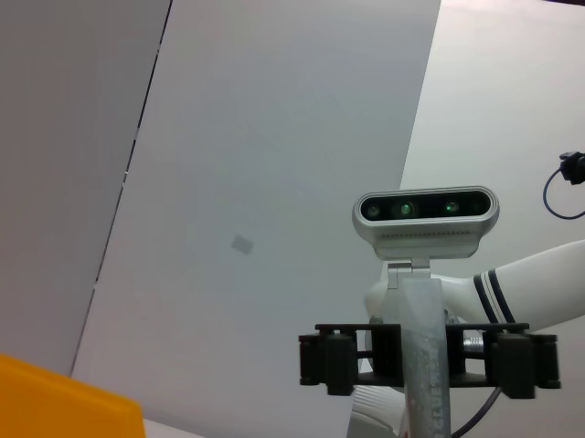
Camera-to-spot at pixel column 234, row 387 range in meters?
0.801
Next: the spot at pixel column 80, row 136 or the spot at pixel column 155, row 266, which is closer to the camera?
spot at pixel column 80, row 136
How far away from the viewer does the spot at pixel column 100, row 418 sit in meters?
0.405
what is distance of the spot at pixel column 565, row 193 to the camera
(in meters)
2.080
